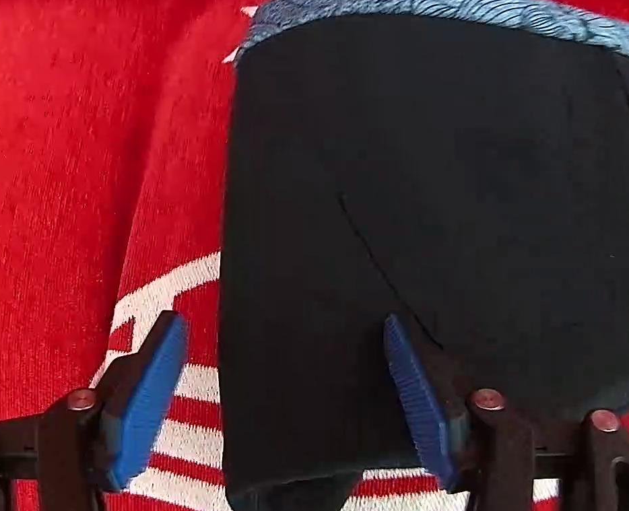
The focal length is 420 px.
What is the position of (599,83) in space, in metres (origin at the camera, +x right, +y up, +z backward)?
(0.152, 0.083, -0.167)

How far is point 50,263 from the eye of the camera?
19.2cm

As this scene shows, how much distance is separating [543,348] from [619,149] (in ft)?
0.365

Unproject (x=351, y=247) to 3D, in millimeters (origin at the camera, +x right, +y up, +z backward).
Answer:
(12, 2, -133)

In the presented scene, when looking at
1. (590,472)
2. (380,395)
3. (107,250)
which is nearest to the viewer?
(590,472)

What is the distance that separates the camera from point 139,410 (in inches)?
3.08

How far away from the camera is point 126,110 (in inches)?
8.96

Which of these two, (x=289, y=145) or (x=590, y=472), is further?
(x=289, y=145)

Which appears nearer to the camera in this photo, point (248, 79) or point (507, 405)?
point (507, 405)

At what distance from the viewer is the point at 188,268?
0.198 meters

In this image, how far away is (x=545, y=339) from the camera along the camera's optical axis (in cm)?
12.7

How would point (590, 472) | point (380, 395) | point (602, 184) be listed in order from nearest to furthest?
point (590, 472), point (380, 395), point (602, 184)

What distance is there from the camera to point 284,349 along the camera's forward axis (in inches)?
4.72

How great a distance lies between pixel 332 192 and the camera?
0.454 ft

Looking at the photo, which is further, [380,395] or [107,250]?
[107,250]

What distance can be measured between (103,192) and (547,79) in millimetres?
240

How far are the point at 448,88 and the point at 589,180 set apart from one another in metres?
0.076

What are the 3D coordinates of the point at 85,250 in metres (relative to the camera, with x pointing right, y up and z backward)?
(-0.123, 0.000, -0.201)

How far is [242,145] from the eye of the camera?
149 millimetres

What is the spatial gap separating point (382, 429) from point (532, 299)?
0.227 ft

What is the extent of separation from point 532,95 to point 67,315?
0.251 meters

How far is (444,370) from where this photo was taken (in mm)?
91

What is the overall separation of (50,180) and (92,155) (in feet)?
0.099
